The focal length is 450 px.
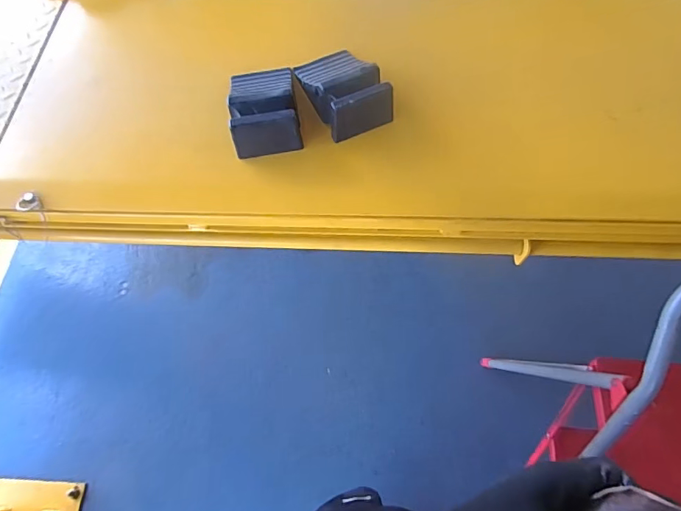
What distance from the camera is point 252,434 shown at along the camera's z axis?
1471 millimetres

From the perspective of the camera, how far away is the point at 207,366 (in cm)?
154.8

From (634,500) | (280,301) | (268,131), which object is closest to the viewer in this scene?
(634,500)

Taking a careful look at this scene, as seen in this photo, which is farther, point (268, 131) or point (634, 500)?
point (268, 131)

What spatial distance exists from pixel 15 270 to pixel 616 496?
2038 millimetres

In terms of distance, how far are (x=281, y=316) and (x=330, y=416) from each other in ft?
1.26

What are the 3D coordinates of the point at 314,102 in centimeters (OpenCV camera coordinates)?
(-3.9, -23.1, 67.5)

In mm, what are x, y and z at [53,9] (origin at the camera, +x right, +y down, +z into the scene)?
(-545, -468, 849)

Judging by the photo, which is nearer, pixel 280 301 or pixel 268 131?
pixel 268 131

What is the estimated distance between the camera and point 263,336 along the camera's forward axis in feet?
5.19

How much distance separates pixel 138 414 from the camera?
4.883 ft

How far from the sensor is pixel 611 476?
12.84 inches

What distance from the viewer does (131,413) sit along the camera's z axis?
58.49 inches

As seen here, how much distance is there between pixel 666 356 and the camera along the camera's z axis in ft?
1.95

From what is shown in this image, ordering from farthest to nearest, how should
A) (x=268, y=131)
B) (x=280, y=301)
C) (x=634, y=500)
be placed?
(x=280, y=301) > (x=268, y=131) > (x=634, y=500)

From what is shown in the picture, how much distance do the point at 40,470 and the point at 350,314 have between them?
1106 mm

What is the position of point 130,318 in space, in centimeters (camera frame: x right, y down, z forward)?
(-75.8, 22.7, 161.6)

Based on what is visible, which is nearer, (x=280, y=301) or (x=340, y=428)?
(x=340, y=428)

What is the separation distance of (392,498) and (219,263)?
3.260 ft

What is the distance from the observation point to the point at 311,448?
4.728 ft

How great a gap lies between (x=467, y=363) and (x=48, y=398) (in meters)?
1.41

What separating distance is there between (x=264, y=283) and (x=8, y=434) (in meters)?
0.95

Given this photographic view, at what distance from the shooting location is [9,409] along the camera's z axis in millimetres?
1495
